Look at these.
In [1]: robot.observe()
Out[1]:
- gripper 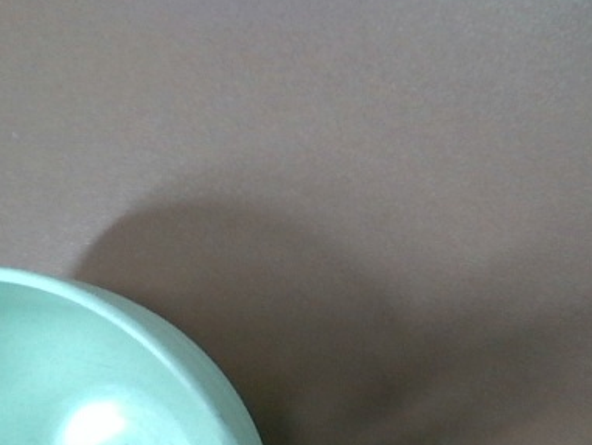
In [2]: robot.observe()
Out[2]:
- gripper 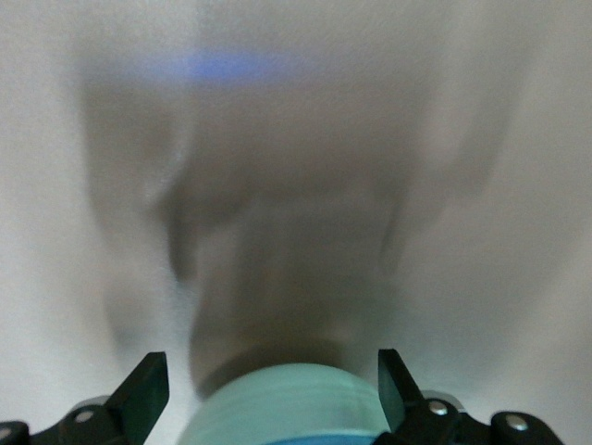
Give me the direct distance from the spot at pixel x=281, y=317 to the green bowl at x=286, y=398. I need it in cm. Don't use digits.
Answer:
Four centimetres.
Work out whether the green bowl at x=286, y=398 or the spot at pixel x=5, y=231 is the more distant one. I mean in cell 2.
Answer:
The green bowl at x=286, y=398.
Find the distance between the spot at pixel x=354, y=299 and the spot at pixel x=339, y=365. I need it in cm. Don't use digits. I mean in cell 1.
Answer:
Two centimetres.
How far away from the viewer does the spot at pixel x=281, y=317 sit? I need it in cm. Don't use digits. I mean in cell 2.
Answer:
Eighteen centimetres.
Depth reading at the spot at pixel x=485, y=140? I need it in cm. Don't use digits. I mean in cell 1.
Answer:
Sixteen centimetres.
